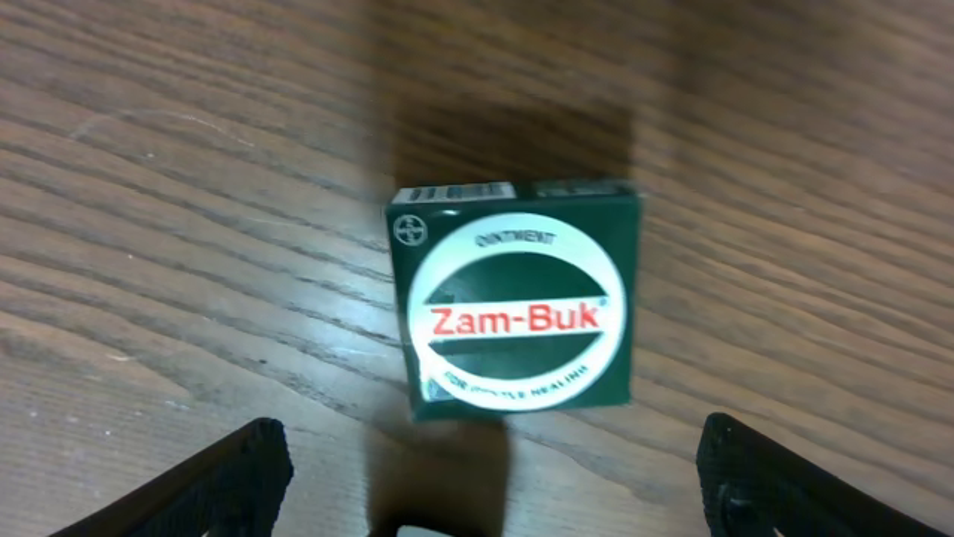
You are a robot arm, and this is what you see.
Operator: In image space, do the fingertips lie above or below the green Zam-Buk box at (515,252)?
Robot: below
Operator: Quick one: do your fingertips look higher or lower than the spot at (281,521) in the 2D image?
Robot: higher
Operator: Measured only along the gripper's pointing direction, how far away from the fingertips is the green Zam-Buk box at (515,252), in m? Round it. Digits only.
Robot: 0.04
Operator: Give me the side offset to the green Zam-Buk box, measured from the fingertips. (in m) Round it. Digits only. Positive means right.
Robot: 0.01
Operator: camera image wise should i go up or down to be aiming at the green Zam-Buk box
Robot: up
